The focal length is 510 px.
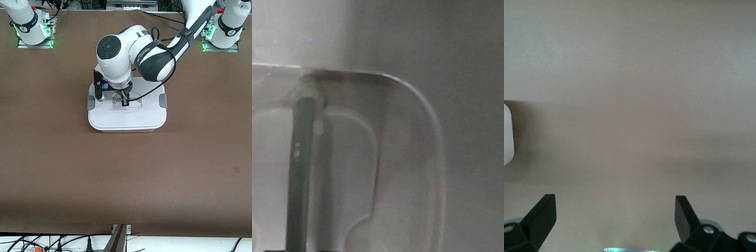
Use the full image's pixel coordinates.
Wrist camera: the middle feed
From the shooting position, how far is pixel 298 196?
6.88 inches

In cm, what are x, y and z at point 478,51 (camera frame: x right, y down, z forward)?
(4.3, -3.2, 22.0)

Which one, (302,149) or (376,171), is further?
(376,171)

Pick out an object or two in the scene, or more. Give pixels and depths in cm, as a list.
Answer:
- thin handle (299, 179): 17.8 cm

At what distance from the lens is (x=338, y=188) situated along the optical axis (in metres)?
0.23

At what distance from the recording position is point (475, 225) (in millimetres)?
243

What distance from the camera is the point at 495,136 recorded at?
232 millimetres

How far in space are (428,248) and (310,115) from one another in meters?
0.09

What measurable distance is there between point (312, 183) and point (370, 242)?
4.1 cm

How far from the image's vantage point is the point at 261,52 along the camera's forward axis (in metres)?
0.21

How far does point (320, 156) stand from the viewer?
0.22 metres

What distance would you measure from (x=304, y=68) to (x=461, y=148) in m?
0.08

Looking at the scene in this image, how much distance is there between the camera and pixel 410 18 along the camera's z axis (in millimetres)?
211

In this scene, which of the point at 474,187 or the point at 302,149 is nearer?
the point at 302,149

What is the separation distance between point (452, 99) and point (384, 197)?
54 millimetres

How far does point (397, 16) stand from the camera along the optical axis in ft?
0.69

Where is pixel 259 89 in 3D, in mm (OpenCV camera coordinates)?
(-51, -16, 212)
